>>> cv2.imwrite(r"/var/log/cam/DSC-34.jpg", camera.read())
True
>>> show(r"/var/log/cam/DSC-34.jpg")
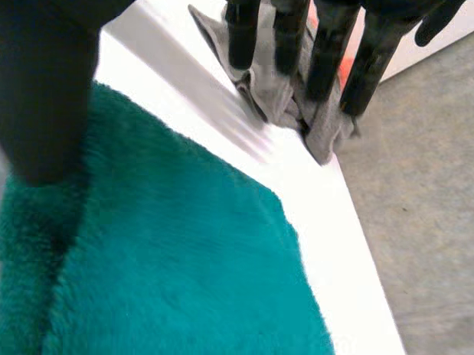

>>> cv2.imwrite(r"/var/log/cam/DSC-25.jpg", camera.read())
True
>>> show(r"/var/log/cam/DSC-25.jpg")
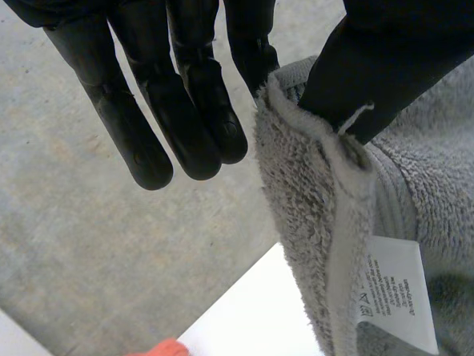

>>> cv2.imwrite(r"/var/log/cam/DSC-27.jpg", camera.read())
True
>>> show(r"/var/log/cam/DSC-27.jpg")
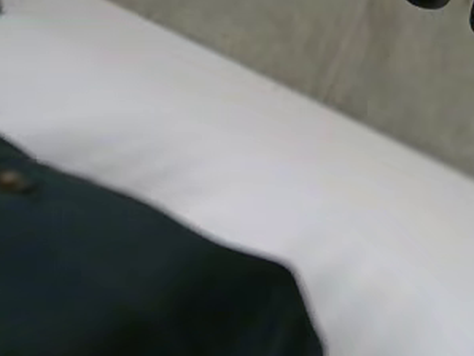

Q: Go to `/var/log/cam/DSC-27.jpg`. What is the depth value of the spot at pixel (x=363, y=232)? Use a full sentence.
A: The spot at pixel (x=363, y=232) sits 44.3 cm from the camera.
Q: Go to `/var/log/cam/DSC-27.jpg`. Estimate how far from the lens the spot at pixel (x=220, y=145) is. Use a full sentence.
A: Looking through the camera, the spot at pixel (x=220, y=145) is about 50.2 cm away.
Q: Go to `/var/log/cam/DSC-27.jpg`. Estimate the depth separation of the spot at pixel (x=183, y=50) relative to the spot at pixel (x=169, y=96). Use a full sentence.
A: The camera's distance to the spot at pixel (x=183, y=50) is greater than its distance to the spot at pixel (x=169, y=96) by 13.8 cm.
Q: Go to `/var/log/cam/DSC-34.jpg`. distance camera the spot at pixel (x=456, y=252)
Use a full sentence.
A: The distance between the lens and the spot at pixel (x=456, y=252) is 57.5 cm.
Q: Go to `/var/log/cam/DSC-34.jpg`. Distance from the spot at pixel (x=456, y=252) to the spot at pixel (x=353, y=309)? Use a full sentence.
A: Between the spot at pixel (x=353, y=309) and the spot at pixel (x=456, y=252), the distance is 29.8 cm.
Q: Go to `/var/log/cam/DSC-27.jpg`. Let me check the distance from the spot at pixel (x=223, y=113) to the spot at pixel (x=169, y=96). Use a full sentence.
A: The spot at pixel (x=169, y=96) lies at a distance from the spot at pixel (x=223, y=113) of about 5.1 cm.
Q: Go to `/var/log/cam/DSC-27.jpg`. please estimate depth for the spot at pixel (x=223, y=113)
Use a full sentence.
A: The depth of the spot at pixel (x=223, y=113) is 56.5 cm.
